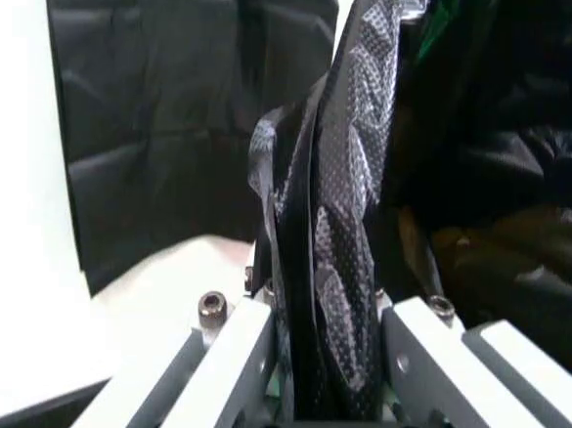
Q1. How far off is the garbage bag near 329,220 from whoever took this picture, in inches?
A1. The depth is 3.5 inches.

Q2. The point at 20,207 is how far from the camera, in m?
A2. That's 0.321 meters.

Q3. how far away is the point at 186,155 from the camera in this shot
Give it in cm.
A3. Close to 38.8 centimeters.

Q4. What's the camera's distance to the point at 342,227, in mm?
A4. The point at 342,227 sits about 87 millimeters away.

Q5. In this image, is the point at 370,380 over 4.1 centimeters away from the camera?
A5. Yes.

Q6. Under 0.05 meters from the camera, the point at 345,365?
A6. No.

